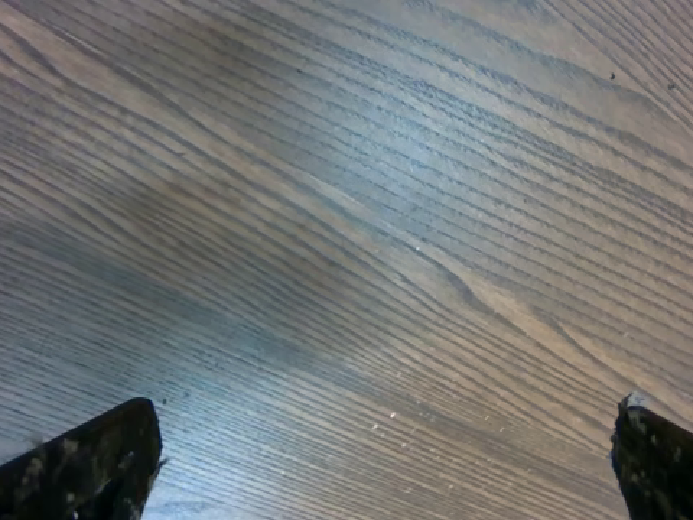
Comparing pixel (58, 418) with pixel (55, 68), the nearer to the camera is pixel (55, 68).
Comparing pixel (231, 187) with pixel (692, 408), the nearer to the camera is pixel (231, 187).
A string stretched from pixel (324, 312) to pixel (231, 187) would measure 7.0 cm.
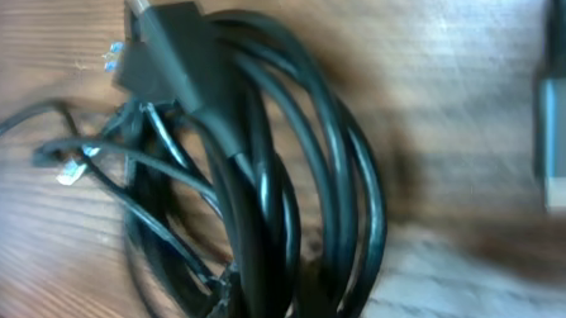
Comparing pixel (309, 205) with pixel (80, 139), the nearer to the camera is pixel (309, 205).
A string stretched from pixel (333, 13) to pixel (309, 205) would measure 5.8 cm.
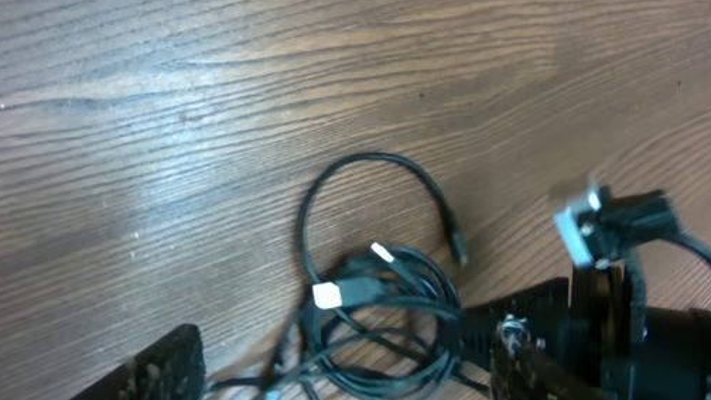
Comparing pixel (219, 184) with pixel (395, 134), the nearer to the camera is pixel (219, 184).
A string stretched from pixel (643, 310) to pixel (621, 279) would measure 1.9 cm.
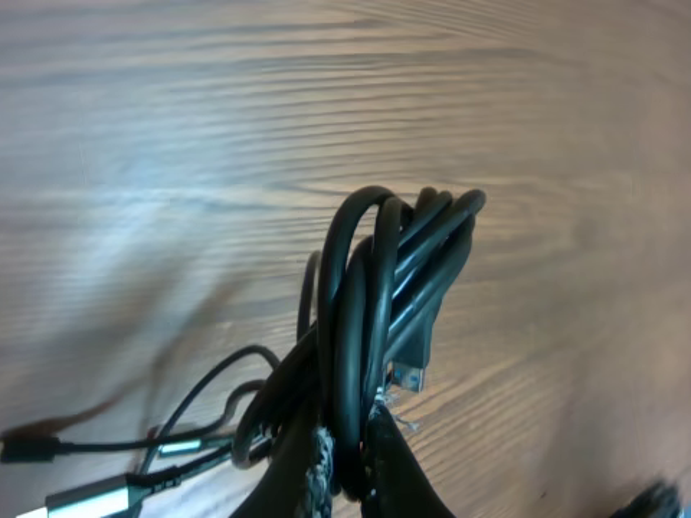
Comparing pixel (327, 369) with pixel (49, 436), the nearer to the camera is pixel (327, 369).
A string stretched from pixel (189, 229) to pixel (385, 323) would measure 21.3 cm.
